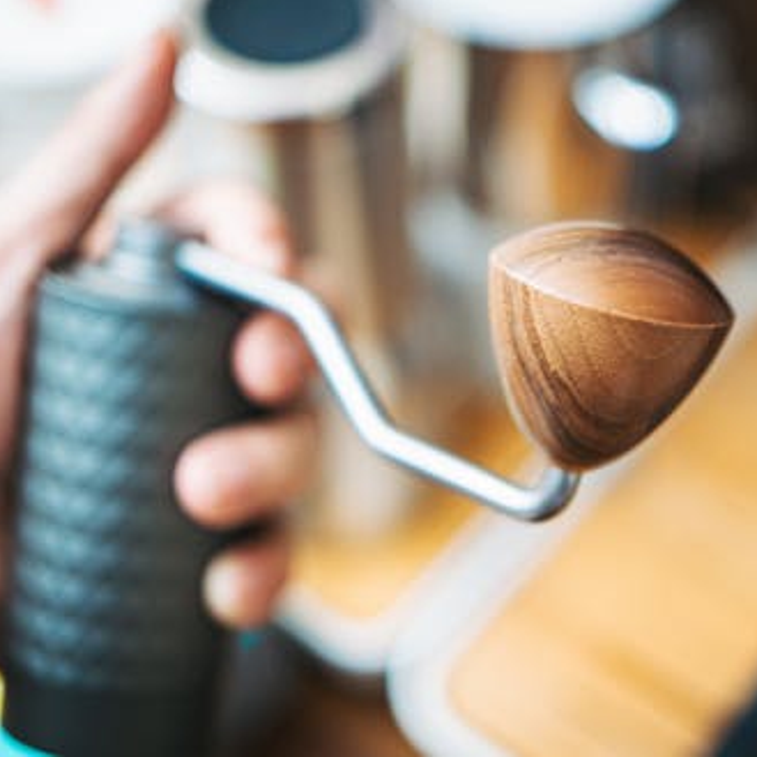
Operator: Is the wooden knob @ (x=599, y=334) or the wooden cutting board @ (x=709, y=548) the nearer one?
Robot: wooden knob
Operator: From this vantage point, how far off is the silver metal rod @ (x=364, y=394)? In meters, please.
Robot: 0.503
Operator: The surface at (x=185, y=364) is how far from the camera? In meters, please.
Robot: 0.527
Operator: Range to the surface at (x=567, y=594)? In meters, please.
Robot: 0.748
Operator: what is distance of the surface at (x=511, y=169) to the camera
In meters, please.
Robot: 0.728
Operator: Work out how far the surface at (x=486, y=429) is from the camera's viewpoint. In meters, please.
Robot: 0.798
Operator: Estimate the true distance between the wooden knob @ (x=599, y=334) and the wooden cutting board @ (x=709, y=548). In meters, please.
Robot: 0.341
